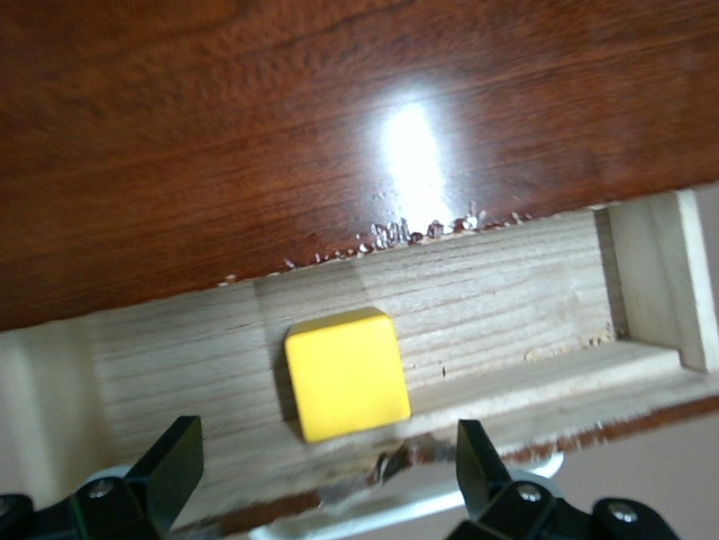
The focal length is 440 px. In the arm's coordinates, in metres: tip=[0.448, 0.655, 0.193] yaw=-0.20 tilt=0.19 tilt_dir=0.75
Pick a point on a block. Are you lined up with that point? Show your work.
Block: pixel (344, 375)
Spot straight below the gripper: (330, 409)
Offset right in the image: about 0.007 m
Offset up in the image: about 0.015 m
Image right, in the arm's axes = (cos(yaw), sin(yaw)) = (cos(-0.20), sin(-0.20)) = (0.980, -0.199)
Image up, in the arm's axes = (-sin(yaw), cos(yaw)) = (0.199, 0.980)
Move = offset right * image right + offset up * image up = 0.007 * (0.980, -0.199) + 0.015 * (0.199, 0.980) = (0.010, 0.013) m
Target = tip + move = (0.448, 0.655) + (0.010, 0.013) = (0.458, 0.668) m
Length of the move = sqrt(0.010^2 + 0.013^2) = 0.016 m
Lined up (within 0.02 m)? 0.016 < 0.02, so yes
